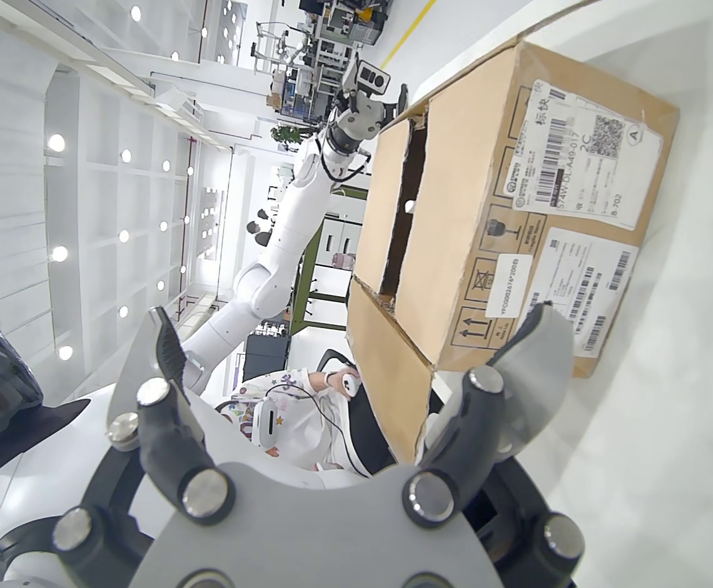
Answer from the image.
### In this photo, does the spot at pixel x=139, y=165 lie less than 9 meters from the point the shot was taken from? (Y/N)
Y

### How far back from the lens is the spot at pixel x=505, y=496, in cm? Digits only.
8.0

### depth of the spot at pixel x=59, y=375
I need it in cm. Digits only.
410.4

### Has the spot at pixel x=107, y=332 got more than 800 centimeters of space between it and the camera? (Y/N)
N

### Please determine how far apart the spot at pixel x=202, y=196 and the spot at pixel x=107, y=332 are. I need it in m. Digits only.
3.696

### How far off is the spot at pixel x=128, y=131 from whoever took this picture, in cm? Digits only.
476.8

